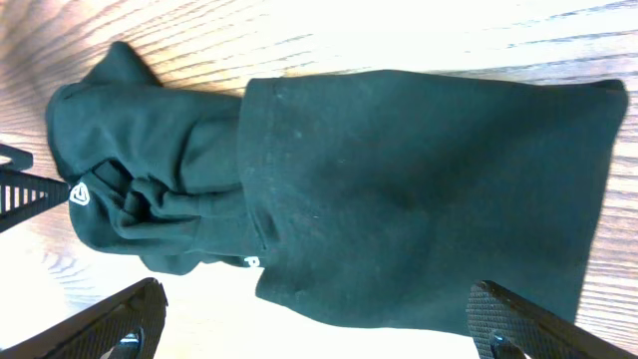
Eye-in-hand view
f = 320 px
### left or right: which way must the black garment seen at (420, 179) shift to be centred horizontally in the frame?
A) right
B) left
B)

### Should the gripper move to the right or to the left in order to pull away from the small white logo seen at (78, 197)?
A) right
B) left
A)

